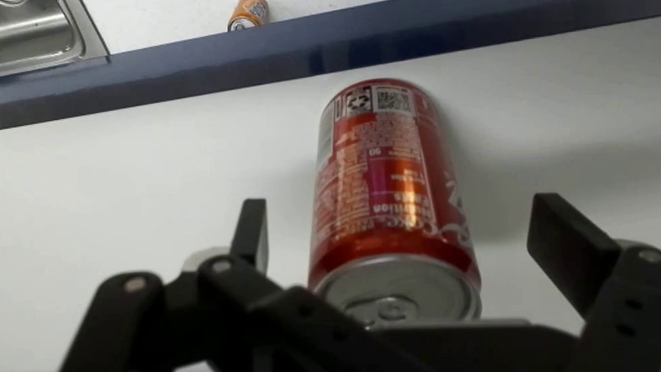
which of the point at x=136, y=33 and the point at x=72, y=297 does the camera see from farther away
=> The point at x=136, y=33
closer to camera: the point at x=11, y=96 or the point at x=2, y=320?
=> The point at x=11, y=96
Please report the distance between the lens and the point at x=595, y=122. Answer in cm.
=> Around 23.4 cm
Does the point at x=82, y=96 or the point at x=563, y=365 sit farther from the camera?
=> The point at x=82, y=96
